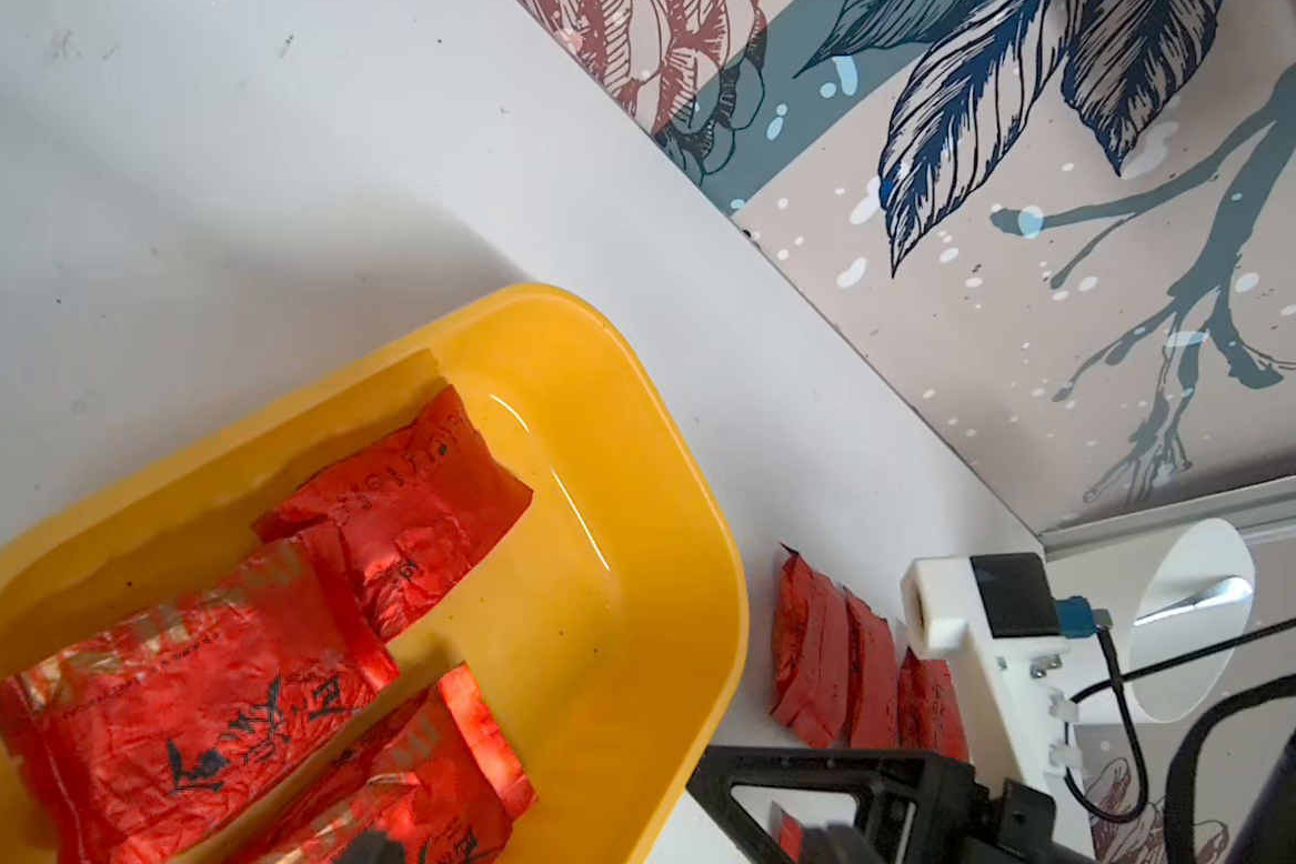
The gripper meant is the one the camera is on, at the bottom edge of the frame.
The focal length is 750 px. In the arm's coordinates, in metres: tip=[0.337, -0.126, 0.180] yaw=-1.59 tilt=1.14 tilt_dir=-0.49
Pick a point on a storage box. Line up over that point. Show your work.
Storage box: pixel (629, 521)
Where the gripper would land: (197, 849)
Gap right in the image: about 0.147 m
Gap up in the image: about 0.119 m
Image right, in the arm's axes = (cos(yaw), sin(yaw)) = (cos(-1.59), sin(-1.59)) = (-0.019, -1.000)
Image up, in the arm's axes = (-sin(yaw), cos(yaw)) = (1.000, -0.019)
Move = gap right * image right + gap up * image up = 0.147 * (-0.019, -1.000) + 0.119 * (1.000, -0.019) = (0.116, -0.149) m
Target = tip + move = (0.337, -0.126) + (0.116, -0.149) = (0.453, -0.275) m
Length of the move = sqrt(0.116^2 + (-0.149)^2) = 0.189 m
Already lined up (within 0.02 m)? 0.189 >= 0.02, so no
